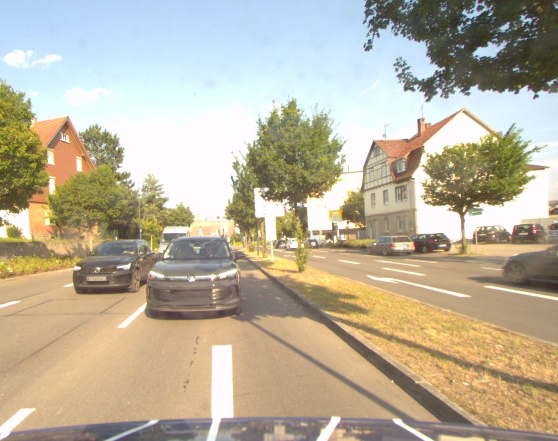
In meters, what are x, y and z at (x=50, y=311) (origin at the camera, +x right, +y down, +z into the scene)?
(-5.66, 2.24, 7.78)

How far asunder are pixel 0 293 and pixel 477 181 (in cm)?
2484

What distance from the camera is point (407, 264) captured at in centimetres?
1974

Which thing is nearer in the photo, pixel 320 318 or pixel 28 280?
pixel 320 318

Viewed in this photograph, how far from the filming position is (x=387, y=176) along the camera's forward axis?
40.5 meters

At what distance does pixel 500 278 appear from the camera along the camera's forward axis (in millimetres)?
13655

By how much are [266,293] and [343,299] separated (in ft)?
8.53

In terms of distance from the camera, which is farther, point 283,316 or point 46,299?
point 46,299

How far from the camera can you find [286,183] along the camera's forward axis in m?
11.7

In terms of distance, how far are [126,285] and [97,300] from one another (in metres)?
0.92

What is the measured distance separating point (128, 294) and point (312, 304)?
5.42 meters

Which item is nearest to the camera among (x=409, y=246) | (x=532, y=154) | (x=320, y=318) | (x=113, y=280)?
(x=320, y=318)

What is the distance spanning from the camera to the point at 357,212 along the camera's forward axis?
54.1 meters

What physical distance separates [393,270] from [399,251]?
357 inches

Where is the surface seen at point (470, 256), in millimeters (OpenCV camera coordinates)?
(11380, 2255, 23799)

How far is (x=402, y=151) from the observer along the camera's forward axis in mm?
40519

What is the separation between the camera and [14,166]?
14006mm

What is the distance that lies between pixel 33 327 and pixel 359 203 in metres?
50.2

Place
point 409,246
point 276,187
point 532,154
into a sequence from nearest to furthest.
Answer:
point 276,187 → point 532,154 → point 409,246

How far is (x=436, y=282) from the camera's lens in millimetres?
12648

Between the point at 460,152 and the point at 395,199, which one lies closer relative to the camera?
the point at 460,152

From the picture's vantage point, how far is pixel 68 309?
26.2 ft

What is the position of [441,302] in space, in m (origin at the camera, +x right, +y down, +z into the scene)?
(3.71, 1.94, 9.00)
